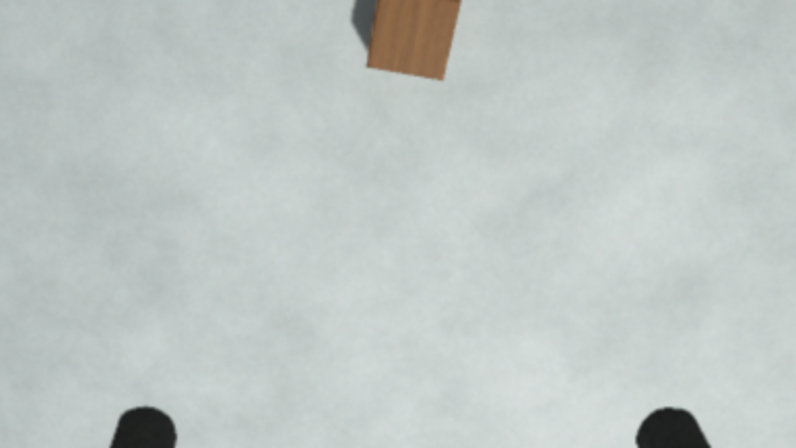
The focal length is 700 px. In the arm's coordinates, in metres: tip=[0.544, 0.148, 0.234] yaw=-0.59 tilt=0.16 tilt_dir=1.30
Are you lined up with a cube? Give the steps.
Cube: at (413, 29)
Where the gripper would land: (386, 63)
Gap right in the picture: about 0.011 m
Gap up in the picture: about 0.014 m
Picture right, in the arm's axes = (cos(yaw), sin(yaw)) = (cos(-0.59), sin(-0.59)) = (0.831, -0.556)
Picture up, in the arm's axes = (-sin(yaw), cos(yaw)) = (0.556, 0.831)
Move = gap right * picture right + gap up * picture up = 0.011 * (0.831, -0.556) + 0.014 * (0.556, 0.831) = (0.017, 0.006) m
New position = tip + move = (0.544, 0.148) + (0.017, 0.006) = (0.561, 0.154) m
Length of the move = sqrt(0.017^2 + 0.006^2) = 0.018 m
Lined up (within 0.02 m)? 0.018 < 0.02, so yes
